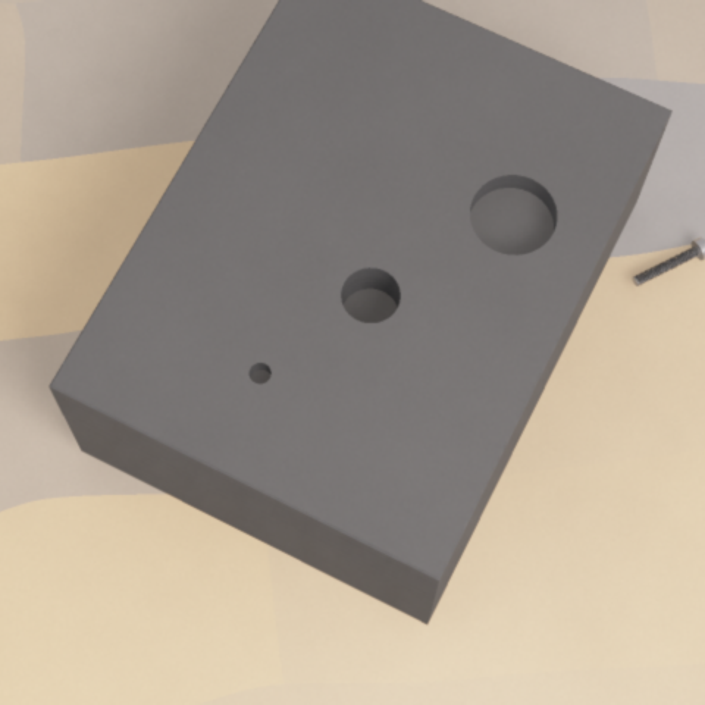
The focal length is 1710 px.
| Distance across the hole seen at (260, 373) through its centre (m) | 0.005 |
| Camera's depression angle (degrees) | 70 |
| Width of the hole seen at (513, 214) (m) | 0.020 |
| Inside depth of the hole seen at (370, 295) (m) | 0.013 |
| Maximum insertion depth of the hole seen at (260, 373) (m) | 0.005 |
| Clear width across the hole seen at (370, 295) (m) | 0.014 |
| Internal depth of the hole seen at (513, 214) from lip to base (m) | 0.007 |
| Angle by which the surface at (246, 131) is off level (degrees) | 0 |
